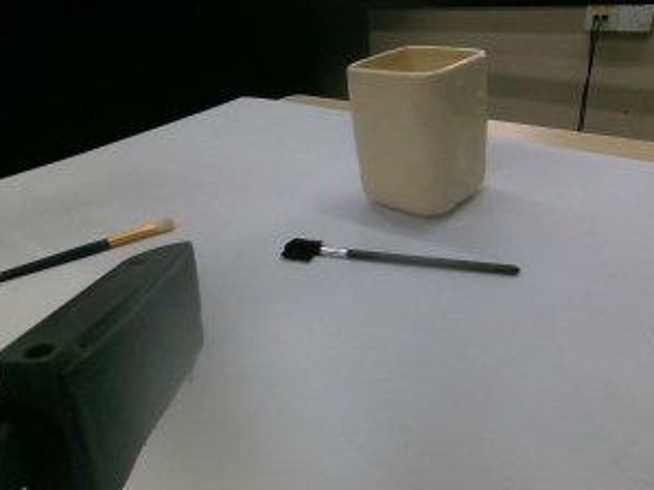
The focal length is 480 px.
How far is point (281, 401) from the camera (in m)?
0.227
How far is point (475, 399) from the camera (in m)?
0.218
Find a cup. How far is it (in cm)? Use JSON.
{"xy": [414, 86], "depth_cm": 30.4}
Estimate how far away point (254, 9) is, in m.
1.149
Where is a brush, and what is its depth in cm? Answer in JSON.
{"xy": [154, 228], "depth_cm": 38.1}
